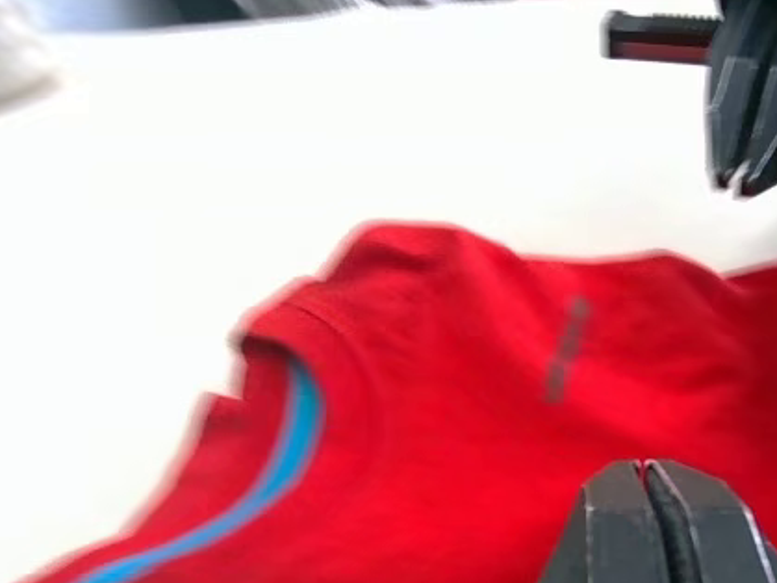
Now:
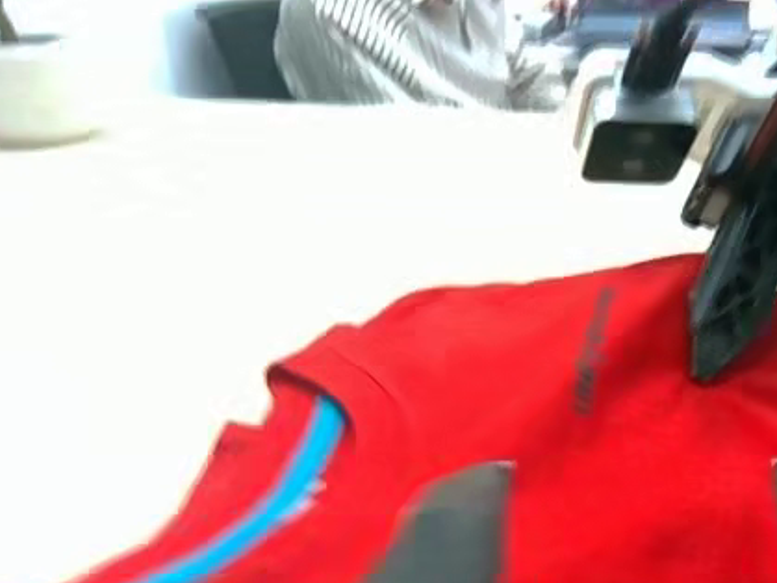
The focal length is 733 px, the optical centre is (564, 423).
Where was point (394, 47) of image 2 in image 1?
out of view
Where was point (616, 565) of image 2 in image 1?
hidden
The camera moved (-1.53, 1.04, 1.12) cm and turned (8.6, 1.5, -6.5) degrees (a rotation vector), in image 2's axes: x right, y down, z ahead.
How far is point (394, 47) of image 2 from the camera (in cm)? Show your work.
Match in image 1: out of view, so can't triangulate
Estimated depth ≈ 94.3 cm
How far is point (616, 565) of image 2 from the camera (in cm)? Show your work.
Match in image 1: hidden, so can't triangulate
Estimated depth ≈ 18.4 cm
